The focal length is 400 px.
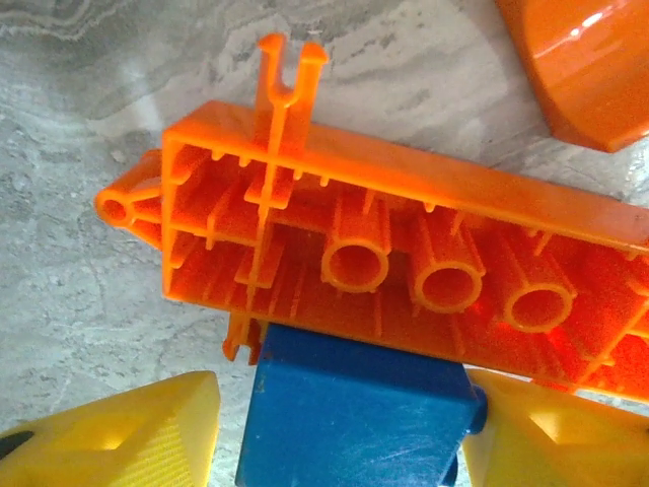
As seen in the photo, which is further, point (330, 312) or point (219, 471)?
point (219, 471)

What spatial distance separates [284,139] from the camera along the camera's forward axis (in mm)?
60

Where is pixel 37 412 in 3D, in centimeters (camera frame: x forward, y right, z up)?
(11.4, -8.4, -4.9)

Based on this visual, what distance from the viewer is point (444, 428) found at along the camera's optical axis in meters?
0.067

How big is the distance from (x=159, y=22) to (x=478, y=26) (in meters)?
0.060

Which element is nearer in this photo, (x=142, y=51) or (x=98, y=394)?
(x=142, y=51)

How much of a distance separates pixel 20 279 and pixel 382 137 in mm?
94

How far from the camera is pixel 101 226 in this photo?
91 millimetres

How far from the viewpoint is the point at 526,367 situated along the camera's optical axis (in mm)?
73

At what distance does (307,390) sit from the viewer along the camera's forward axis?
0.214 feet

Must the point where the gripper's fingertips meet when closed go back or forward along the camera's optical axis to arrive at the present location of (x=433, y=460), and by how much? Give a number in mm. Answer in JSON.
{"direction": "back", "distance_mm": 23}

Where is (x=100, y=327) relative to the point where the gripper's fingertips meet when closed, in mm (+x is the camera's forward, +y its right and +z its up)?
(9, -60, 14)

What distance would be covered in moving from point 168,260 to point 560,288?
65 mm

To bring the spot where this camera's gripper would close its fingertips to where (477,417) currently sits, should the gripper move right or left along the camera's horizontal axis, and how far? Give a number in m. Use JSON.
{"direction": "right", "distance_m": 0.026}

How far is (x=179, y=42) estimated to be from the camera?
7.6cm

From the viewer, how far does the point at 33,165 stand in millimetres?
86

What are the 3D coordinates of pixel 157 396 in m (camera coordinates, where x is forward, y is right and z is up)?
(0.077, -0.034, -0.030)

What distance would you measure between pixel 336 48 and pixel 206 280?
0.050 metres

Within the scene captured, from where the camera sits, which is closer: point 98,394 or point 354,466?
point 354,466

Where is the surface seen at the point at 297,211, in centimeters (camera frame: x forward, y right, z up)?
(6.7, -0.5, 0.5)

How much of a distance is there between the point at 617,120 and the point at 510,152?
0.064ft

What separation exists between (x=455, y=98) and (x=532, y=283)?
0.126 ft

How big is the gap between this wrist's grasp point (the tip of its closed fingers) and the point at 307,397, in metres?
0.029

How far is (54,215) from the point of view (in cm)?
9.0

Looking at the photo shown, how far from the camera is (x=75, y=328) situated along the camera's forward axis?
10.2 cm
